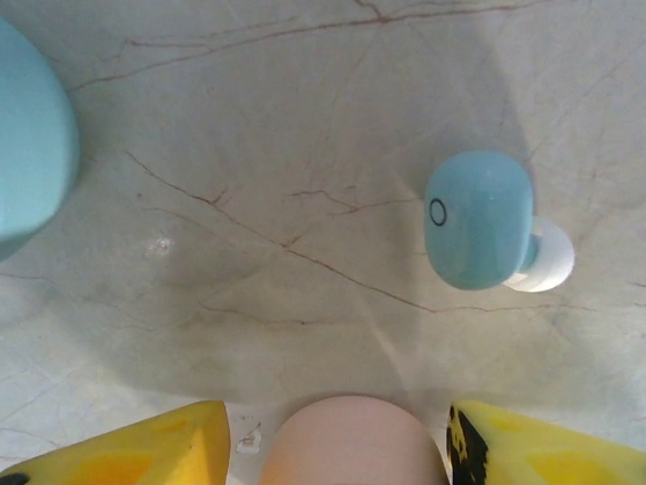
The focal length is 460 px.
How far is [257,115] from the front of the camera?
72mm

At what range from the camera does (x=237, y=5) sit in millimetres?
65

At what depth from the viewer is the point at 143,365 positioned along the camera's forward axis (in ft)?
0.32

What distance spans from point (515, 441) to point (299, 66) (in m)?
0.07

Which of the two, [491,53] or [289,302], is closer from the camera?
[491,53]

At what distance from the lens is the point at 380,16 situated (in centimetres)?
6.4

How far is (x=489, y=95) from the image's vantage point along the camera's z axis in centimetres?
6.8

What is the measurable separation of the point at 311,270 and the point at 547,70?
0.162 ft

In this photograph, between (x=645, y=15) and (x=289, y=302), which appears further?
(x=289, y=302)

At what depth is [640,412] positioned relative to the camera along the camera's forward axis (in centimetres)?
9.4

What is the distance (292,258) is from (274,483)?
4.4 centimetres

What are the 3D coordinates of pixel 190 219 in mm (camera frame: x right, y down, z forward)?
(-23, -4, 81)

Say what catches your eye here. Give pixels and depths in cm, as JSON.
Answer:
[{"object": "pink case", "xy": [353, 460], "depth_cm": 8.4}]

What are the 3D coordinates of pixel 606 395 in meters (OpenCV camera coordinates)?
(0.059, 0.032, 0.093)

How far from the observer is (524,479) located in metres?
0.06

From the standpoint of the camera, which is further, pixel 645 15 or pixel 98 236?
pixel 98 236

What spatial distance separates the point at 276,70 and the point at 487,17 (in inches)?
1.22

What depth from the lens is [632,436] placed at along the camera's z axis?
97 millimetres
